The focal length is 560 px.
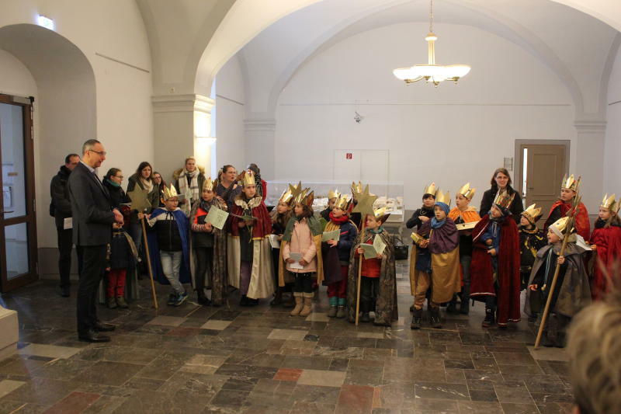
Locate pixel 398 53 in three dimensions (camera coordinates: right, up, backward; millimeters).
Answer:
(2369, 4132, -14992)

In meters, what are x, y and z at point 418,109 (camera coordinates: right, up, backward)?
(2.94, 2.63, -15.14)

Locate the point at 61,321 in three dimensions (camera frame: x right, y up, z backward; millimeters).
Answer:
(-2830, -1307, -6344)

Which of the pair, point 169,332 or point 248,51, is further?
point 248,51

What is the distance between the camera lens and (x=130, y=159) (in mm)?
8734

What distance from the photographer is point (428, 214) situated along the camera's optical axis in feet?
21.5

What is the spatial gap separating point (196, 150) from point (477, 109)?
8.61 m

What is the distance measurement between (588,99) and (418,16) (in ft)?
16.1

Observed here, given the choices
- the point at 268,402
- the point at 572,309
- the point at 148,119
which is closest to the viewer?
the point at 268,402

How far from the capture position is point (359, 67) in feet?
49.9

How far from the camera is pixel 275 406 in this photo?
433 cm

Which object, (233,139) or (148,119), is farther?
(233,139)

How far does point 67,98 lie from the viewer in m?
7.90

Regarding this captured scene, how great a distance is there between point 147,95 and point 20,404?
5.87 metres

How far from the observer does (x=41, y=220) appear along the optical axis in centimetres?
812

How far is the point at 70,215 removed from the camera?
7.45 metres

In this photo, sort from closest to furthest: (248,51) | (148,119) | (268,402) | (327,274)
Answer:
1. (268,402)
2. (327,274)
3. (148,119)
4. (248,51)

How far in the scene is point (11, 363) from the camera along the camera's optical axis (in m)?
5.11

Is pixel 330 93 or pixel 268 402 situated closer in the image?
pixel 268 402

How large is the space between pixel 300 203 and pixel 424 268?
166 cm

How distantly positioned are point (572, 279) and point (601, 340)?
197 inches

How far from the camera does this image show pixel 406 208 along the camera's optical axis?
15.6 m

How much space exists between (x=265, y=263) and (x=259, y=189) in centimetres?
151
